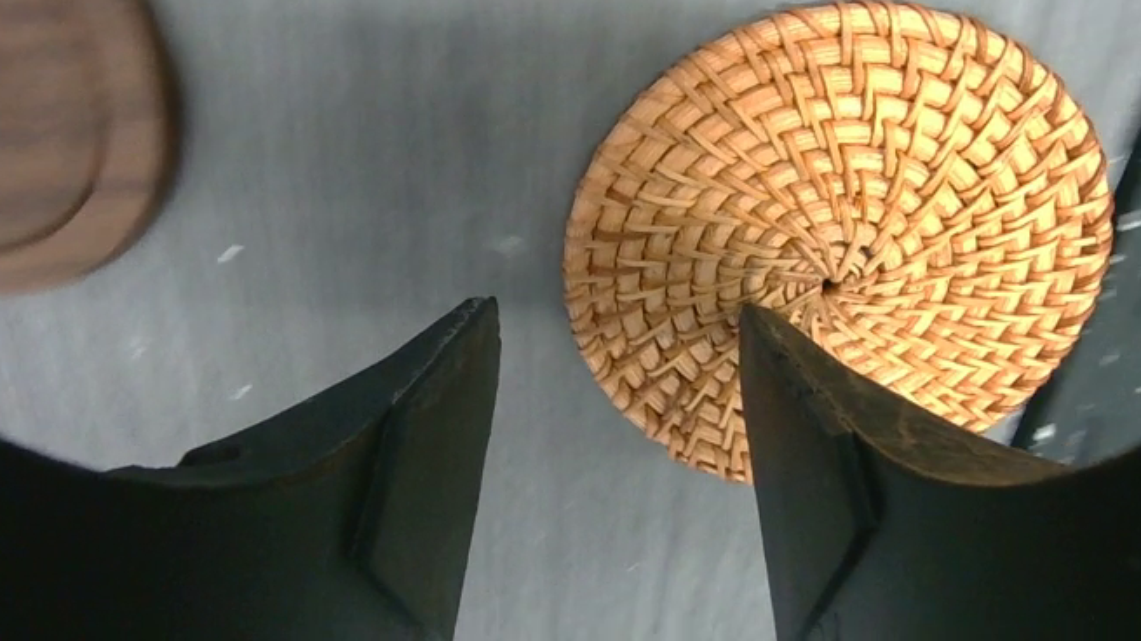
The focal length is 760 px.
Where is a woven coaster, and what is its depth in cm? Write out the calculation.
Location: (847, 175)
Opposite edges: (567, 288), (1105, 173)
Size in pixels = sqrt((1105 - 567)^2 + (288 - 173)^2) = 550 px
Real size ≈ 10.4 cm
Depth = focal length * real size / size in pixels = 760 * 10.4 / 550 = 14.4 cm
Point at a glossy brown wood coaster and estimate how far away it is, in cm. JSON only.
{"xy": [30, 100], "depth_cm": 13.0}
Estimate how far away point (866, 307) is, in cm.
15.0
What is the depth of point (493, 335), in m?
0.140
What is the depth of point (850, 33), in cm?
12.9
